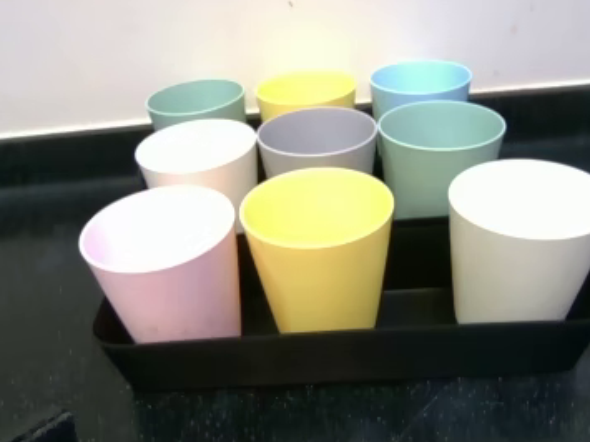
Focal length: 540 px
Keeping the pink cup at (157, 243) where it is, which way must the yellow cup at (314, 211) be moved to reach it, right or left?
left
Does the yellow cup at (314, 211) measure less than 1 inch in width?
no
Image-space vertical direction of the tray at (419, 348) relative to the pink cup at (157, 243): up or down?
down
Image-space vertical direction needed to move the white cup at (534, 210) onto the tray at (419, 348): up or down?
down
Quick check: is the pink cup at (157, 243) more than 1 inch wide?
yes
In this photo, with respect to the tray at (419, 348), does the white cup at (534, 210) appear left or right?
right
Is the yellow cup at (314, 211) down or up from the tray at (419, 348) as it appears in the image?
up
